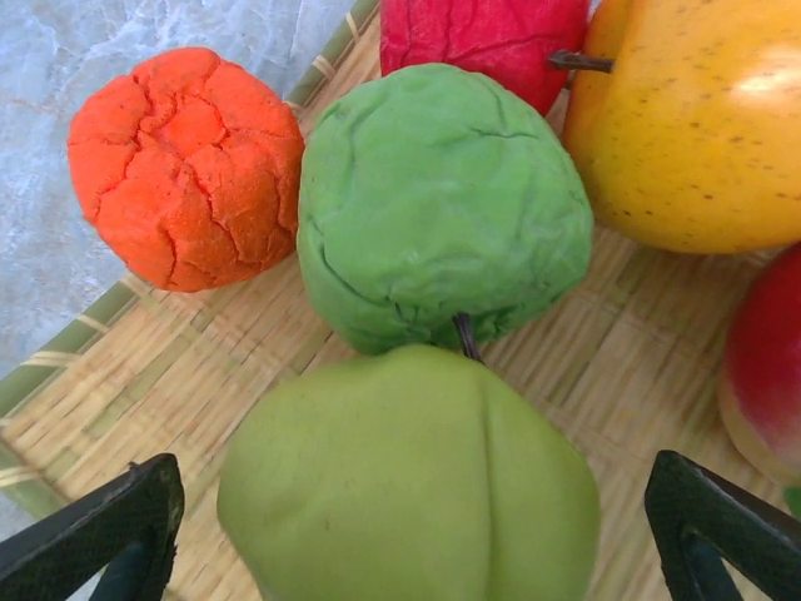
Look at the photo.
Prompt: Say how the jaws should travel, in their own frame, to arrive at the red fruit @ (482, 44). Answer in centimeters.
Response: right 1.6 centimeters / up 7.7 centimeters / forward 6.1 centimeters

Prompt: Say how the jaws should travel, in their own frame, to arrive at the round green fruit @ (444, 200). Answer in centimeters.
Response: right 0.5 centimeters / up 5.0 centimeters / forward 1.7 centimeters

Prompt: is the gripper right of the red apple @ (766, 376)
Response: no

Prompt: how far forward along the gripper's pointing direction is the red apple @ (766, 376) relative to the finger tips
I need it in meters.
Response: about 0.013 meters

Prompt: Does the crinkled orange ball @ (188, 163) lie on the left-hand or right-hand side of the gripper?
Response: left

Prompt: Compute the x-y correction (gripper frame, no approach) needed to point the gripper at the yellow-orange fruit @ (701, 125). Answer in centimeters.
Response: right 5.4 centimeters / up 6.2 centimeters

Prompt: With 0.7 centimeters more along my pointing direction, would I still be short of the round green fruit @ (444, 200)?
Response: yes

